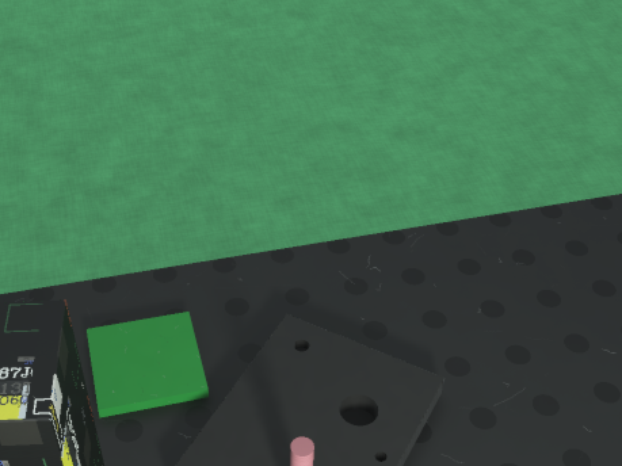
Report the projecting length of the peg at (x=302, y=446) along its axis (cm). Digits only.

6.2

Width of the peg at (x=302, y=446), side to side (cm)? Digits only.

1.3

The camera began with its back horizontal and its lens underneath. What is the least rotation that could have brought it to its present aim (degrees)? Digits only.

48

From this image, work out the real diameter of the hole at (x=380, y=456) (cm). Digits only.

0.8

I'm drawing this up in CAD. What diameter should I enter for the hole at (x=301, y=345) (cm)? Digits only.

1.1

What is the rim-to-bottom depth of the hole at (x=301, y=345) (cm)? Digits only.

0.8

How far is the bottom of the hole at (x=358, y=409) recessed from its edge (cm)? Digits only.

1.6

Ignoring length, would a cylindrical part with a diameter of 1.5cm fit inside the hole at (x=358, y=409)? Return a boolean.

true

